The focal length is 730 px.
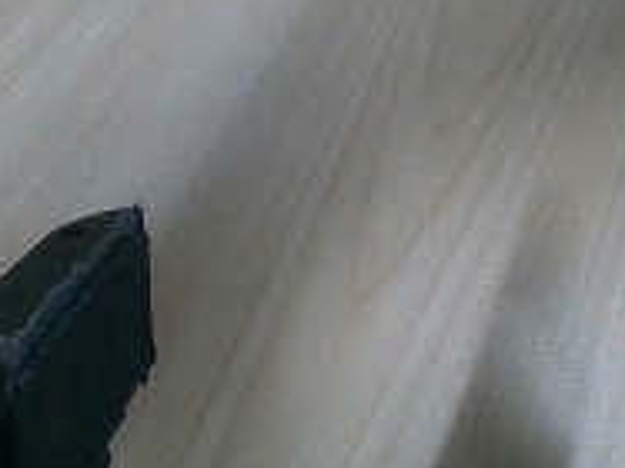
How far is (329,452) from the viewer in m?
0.121

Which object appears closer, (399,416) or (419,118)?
(399,416)

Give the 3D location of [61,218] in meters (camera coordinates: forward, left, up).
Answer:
(0.135, 0.045, 0.003)

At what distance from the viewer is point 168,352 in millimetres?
126

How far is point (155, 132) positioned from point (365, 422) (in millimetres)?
69

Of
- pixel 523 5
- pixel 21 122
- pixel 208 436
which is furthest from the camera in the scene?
pixel 523 5

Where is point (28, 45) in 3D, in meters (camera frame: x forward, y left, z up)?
(0.150, 0.058, 0.039)

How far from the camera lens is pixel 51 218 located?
0.135 meters

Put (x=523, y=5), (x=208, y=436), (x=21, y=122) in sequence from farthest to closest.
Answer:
(x=523, y=5) → (x=21, y=122) → (x=208, y=436)

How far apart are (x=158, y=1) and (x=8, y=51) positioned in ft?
0.106

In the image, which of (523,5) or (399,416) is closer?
(399,416)

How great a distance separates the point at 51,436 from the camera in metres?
0.073

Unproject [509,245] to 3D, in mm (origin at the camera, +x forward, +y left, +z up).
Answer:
(138, -38, -2)

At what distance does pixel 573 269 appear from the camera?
0.137 meters

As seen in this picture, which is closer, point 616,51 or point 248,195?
point 248,195

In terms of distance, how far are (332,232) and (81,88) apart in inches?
2.30

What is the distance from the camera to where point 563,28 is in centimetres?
16.2

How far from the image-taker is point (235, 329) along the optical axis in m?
0.129

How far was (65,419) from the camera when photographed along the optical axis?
76mm

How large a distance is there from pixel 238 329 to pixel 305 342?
0.012m

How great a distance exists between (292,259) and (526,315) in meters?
0.045

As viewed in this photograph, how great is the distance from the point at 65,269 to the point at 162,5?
9.3 centimetres

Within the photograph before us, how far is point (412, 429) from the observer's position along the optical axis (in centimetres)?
12.3
